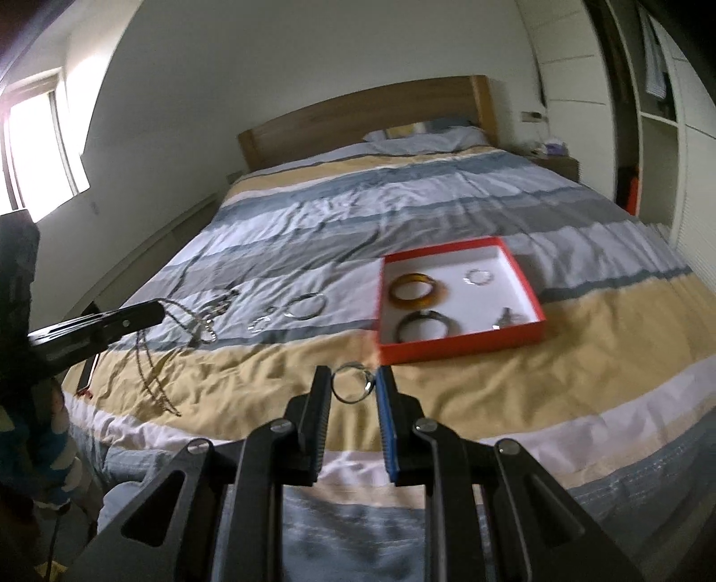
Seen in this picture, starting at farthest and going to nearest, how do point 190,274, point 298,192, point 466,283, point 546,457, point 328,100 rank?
point 328,100 → point 298,192 → point 190,274 → point 466,283 → point 546,457

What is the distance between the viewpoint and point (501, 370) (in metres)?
0.267

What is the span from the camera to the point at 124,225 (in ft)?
3.964

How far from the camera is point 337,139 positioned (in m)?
1.673

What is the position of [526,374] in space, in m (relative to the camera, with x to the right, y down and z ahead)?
(0.190, 0.080, 0.252)

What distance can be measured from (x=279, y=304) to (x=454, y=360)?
0.324 m

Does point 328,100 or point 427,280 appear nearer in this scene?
point 427,280

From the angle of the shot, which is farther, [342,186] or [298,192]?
[298,192]

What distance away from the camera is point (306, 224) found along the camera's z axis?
0.821 meters

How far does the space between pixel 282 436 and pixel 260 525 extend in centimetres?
3.3

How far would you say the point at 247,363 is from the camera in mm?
386

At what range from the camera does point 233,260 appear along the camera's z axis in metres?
0.743

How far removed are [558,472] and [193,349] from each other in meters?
0.566

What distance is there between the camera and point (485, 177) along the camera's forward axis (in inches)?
31.91

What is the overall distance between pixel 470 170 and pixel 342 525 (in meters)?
1.126

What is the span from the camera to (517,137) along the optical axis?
1478 millimetres

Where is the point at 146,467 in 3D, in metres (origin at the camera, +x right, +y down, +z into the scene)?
(-0.274, 0.219, 0.234)
